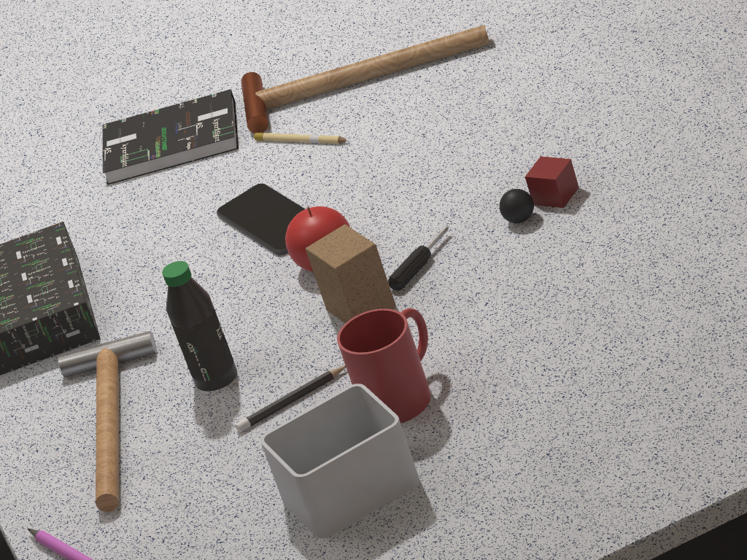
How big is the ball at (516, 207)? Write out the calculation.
Physical span ≈ 3.8 cm
Edge pixels: (516, 189), (516, 222)
Apparent span = 222 - 189 = 33 px
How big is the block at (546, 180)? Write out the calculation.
Physical span ≈ 6.4 cm
Edge pixels: (526, 179), (578, 184)
Apparent span = √((578 - 526)² + (184 - 179)²) = 52 px
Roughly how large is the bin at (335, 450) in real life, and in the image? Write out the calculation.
Physical span ≈ 12.9 cm
Edge pixels: (311, 408), (370, 512)
Apparent span = √((370 - 311)² + (512 - 408)²) = 120 px
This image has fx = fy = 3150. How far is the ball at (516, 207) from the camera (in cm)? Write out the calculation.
Depth = focal length · physical span / apparent span = 3150 · 3.8 / 33 = 362.7 cm
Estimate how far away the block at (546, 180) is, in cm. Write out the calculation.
Depth = focal length · physical span / apparent span = 3150 · 6.4 / 52 = 387.7 cm
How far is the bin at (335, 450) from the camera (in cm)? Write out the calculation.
Depth = focal length · physical span / apparent span = 3150 · 12.9 / 120 = 338.6 cm
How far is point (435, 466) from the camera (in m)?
3.30
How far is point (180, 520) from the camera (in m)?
3.34
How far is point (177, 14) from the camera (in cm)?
424.5
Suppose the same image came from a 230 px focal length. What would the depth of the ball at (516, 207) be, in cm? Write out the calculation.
Depth = focal length · physical span / apparent span = 230 · 3.8 / 33 = 26.5 cm
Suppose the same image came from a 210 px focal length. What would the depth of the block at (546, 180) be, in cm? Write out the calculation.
Depth = focal length · physical span / apparent span = 210 · 6.4 / 52 = 25.8 cm
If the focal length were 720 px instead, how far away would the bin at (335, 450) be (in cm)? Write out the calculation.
Depth = focal length · physical span / apparent span = 720 · 12.9 / 120 = 77.4 cm
